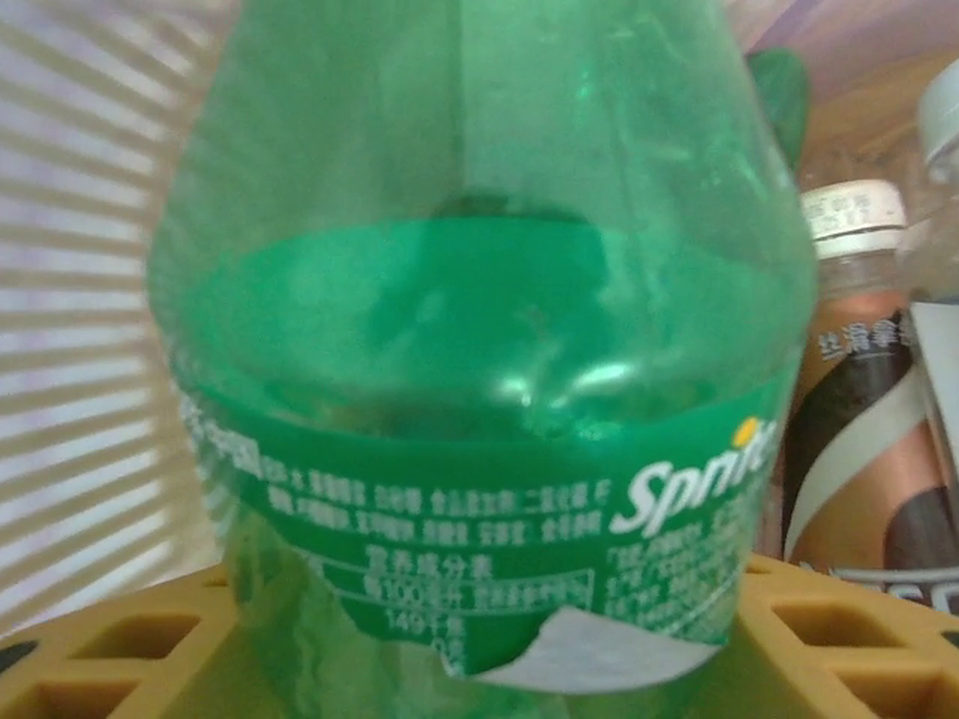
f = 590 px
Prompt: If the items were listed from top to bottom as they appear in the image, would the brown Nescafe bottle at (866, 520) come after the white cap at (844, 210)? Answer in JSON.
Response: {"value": "yes"}

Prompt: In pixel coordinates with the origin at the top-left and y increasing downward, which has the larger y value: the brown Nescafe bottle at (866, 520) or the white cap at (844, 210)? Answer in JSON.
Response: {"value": "the brown Nescafe bottle"}

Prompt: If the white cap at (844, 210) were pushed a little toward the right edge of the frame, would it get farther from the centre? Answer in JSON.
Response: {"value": "yes"}

